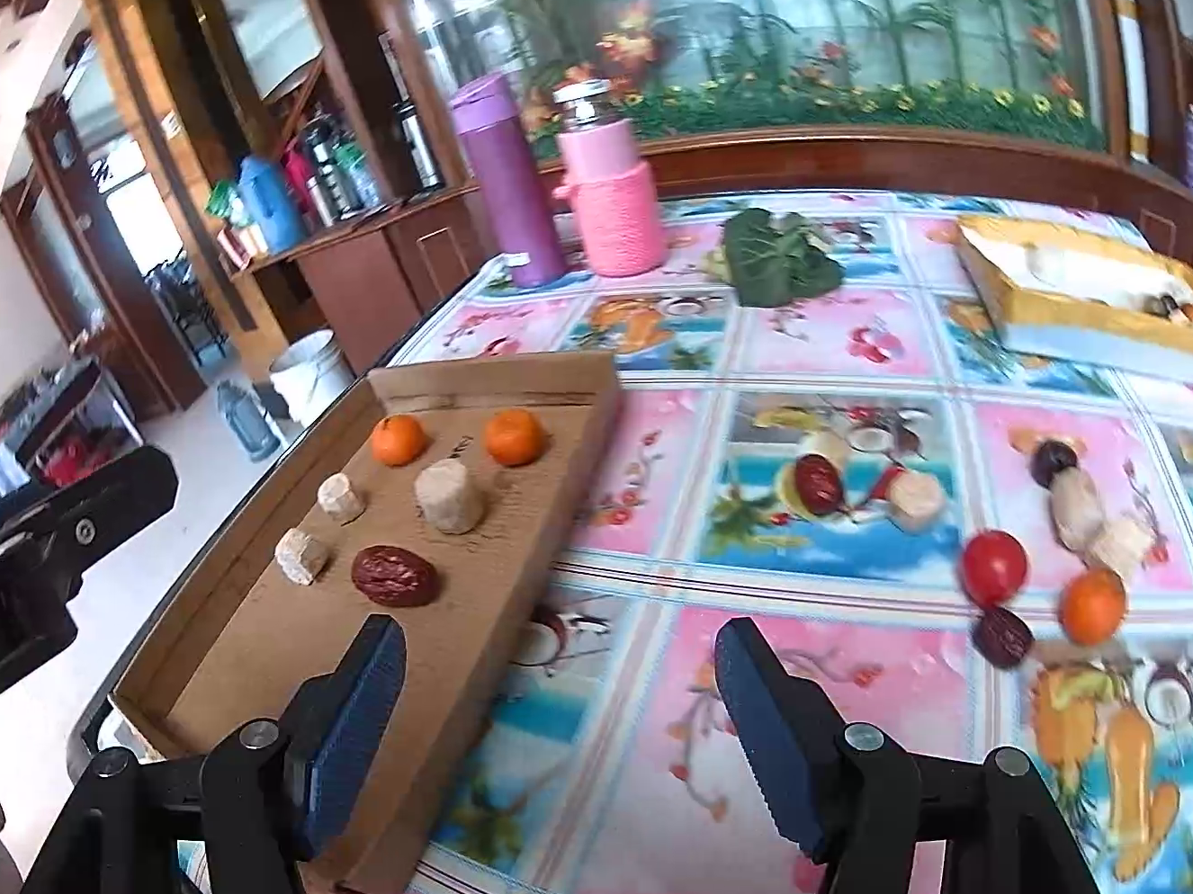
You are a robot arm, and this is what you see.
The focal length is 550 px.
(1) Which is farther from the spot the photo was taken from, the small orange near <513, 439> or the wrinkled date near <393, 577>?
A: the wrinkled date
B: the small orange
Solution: B
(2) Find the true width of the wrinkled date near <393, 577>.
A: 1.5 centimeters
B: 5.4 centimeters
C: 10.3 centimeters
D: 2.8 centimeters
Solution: D
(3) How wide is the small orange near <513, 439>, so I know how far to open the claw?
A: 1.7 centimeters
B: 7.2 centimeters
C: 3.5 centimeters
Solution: C
